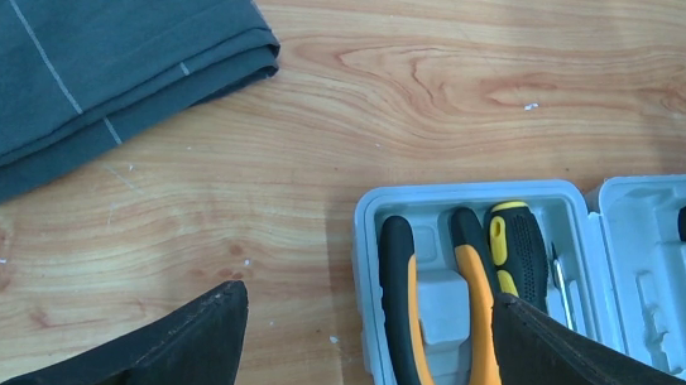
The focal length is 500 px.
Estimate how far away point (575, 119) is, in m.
0.283
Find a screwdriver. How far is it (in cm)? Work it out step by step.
Pixel: (516, 235)
Opposite edges: (494, 262), (546, 253)
Apparent size = √((546 − 494)² + (262 − 253)²) = 53 px
True size ≈ 2.5 cm
Distance = focal length × true size ÷ apparent size = 500 × 2.5 ÷ 53 = 23.6 cm
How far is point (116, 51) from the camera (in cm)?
18.8
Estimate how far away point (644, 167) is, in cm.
29.2
